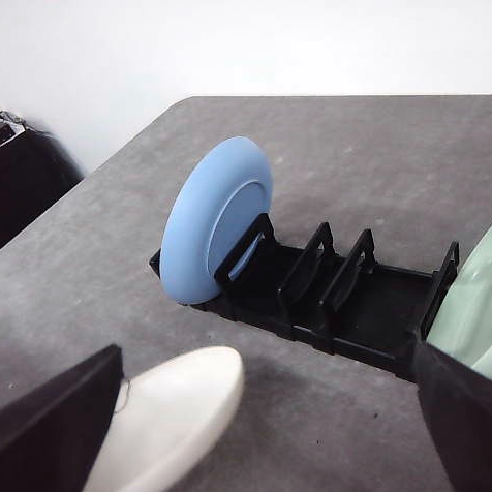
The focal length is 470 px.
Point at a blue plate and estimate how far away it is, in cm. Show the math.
Location: (227, 190)
Endpoints: (168, 294), (257, 146)
Apparent size = √((257 - 168)² + (294 - 146)²) = 173 px
True size ≈ 18.3 cm
Depth = focal length × true size / apparent size = 470 × 18.3 / 173 = 49.7 cm
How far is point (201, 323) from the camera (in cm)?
56.8
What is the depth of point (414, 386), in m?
0.424
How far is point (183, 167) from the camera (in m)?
0.866
